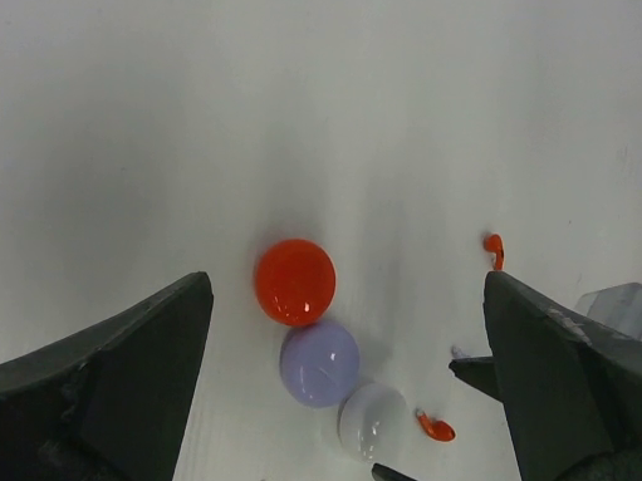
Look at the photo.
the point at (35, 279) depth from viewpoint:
8.7 in
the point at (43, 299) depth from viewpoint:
8.8 in
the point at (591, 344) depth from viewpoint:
3.5 in
